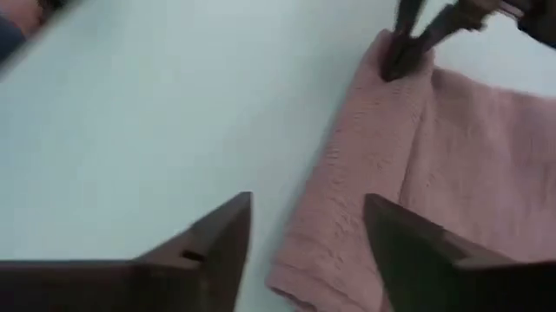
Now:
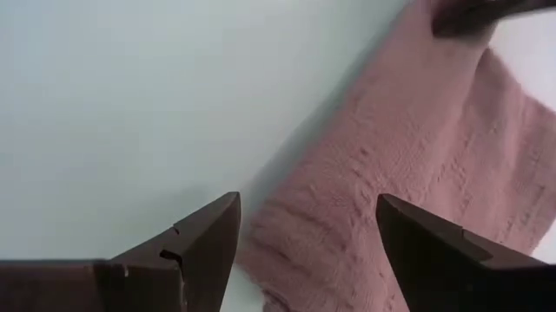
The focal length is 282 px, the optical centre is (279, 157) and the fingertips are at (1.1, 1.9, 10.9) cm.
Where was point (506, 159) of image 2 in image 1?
[497, 151]
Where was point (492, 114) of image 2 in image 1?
[466, 119]
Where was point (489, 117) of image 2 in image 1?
[464, 122]
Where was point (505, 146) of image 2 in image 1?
[490, 140]
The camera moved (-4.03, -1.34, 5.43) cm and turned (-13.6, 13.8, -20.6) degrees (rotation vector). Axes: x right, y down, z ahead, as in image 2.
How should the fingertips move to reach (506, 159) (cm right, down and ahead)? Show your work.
Match in image 1: (497, 151)
Lens distortion: small
Without the rotation = (497, 151) rotated by (13.6, -13.8, 20.6) degrees = (407, 146)
Disparity in x = 407 − 506 = -99 px
Pixels from centre = 407 − 279 = 128 px
Depth = (focal length × move right − pixels from centre × move ahead) ÷ disparity = (282 × (-4.03) − 128 × 5.43) ÷ (-99) = (-1136.46 − 695.04) ÷ (-99) = -1831.5 ÷ (-99) = 18.5 cm
Right of the camera ≈ 15.1 cm
Down from the camera ≈ 0.1 cm
Offset = (right, down, depth) − fingertips = (15.1, 0.1, 18.5) − (1.1, 1.9, 10.9) = (14.0, -1.8, 7.6) cm
Is that point where the fingertips would close? no
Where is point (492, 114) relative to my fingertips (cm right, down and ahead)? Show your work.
Match in image 1: (466, 119)
Lens distortion: small
Without the rotation = (466, 119) rotated by (13.6, -13.8, 20.6) degrees = (398, 110)
Disparity in x = 398 − 492 = -94 px
Pixels from centre = 398 − 279 = 119 px
Depth = (focal length × move right − pixels from centre × move ahead) ÷ disparity = (282 × (-4.03) − 119 × 5.43) ÷ (-94) = (-1136.46 − 646.17) ÷ (-94) = -1782.63 ÷ (-94) = 19.0 cm
Right of the camera = (x − centre x) × depth ÷ focal length = (492 − 279) × 19.0 ÷ 282 = 14.4 cm
Down from the camera = (y − centre y) × depth ÷ focal length = (114 − 157) × 19.0 ÷ 282 = -2.9 cm
Offset = (right, down, depth) − fingertips = (14.4, -2.9, 19.0) − (1.1, 1.9, 10.9) = (13.3, -4.8, 8.1) cm
Is that point where the fingertips would close? no
